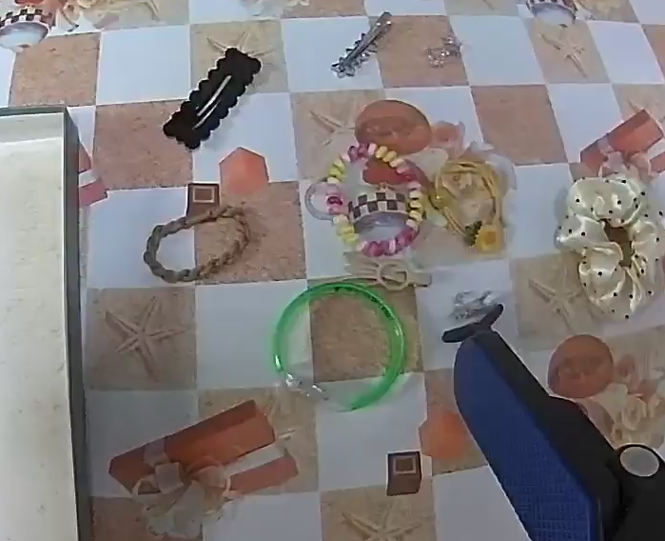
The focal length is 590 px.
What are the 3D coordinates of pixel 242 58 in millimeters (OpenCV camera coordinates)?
(-59, -143, 376)

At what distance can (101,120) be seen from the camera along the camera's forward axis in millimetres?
359

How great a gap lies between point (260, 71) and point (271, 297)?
15.6 cm

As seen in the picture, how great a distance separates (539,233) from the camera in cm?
38.2

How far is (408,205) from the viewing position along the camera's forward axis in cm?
37.0

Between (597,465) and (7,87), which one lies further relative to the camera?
(7,87)

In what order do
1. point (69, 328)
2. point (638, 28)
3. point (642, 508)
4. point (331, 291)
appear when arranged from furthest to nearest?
point (638, 28)
point (331, 291)
point (69, 328)
point (642, 508)

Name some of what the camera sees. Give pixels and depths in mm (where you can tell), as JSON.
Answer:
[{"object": "pastel beaded bracelet", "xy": [375, 210]}, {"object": "translucent green bangle", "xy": [342, 343]}, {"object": "shallow grey-rimmed box lid", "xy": [72, 276], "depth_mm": 314}, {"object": "small flower", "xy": [470, 200], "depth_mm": 381}, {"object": "slim metal clip", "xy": [361, 48], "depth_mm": 394}, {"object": "cream satin scrunchie", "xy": [613, 243], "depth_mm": 360}]

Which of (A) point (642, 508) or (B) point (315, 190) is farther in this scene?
(B) point (315, 190)

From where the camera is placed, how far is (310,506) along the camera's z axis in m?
0.32

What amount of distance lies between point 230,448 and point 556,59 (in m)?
0.36

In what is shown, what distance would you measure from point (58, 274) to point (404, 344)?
0.21 meters

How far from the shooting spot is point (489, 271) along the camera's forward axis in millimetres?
370

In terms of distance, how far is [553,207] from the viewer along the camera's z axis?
1.276 ft

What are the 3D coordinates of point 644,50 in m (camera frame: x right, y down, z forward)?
(0.285, -0.173, 0.441)

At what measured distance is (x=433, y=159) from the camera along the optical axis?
1.261ft

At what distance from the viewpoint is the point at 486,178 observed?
0.39 metres

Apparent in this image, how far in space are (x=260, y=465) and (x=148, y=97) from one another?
9.73 inches
